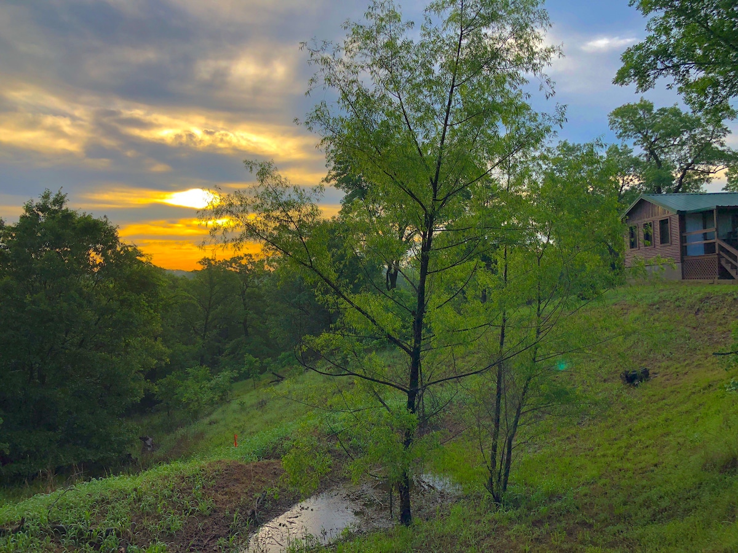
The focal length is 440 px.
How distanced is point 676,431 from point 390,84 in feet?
32.5

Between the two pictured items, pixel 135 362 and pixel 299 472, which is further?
pixel 135 362

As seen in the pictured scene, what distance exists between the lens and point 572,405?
8414 mm

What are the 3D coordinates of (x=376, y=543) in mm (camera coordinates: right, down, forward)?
(133, 4633, 7586)

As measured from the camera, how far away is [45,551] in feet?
21.5

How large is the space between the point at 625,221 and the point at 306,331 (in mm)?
22402

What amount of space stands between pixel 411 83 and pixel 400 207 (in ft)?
6.63

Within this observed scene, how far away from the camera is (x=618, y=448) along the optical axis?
1046 cm

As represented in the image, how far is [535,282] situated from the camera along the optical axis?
8.14 meters

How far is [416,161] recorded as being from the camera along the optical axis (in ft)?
23.2

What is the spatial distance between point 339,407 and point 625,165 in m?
37.0

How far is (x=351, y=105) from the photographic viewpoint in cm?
727

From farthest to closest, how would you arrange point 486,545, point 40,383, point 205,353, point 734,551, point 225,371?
point 205,353
point 225,371
point 40,383
point 486,545
point 734,551

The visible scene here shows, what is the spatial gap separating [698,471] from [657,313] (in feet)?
31.6

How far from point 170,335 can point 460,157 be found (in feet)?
108

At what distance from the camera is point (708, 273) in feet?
61.9

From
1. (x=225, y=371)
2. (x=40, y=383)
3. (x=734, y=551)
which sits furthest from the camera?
(x=225, y=371)

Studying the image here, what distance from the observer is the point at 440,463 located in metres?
7.53

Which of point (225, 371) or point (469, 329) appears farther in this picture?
point (225, 371)

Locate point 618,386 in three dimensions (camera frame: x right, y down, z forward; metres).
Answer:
(7.73, 3.39, 13.52)

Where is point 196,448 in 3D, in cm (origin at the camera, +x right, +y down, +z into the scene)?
(-701, 699, 1778)

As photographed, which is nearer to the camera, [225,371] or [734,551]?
[734,551]

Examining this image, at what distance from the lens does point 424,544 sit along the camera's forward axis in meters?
7.38
